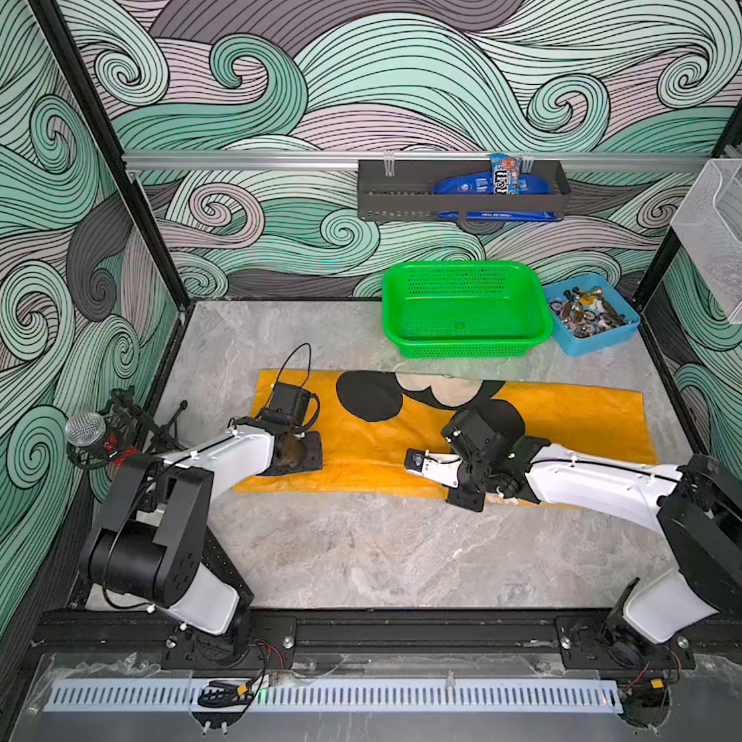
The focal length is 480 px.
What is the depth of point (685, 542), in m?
0.447
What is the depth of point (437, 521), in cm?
87.6
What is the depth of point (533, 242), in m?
1.158
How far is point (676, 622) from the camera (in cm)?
57.0
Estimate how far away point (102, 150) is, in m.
0.937
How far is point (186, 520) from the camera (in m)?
0.456
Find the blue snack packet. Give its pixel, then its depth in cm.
(506, 176), 91.5 cm
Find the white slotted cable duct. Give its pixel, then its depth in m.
(597, 696), 0.708 m
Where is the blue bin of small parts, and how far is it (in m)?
(589, 313), 1.199 m
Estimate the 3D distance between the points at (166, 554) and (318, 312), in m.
0.810
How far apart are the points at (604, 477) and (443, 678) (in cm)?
42.9
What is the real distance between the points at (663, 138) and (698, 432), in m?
0.620
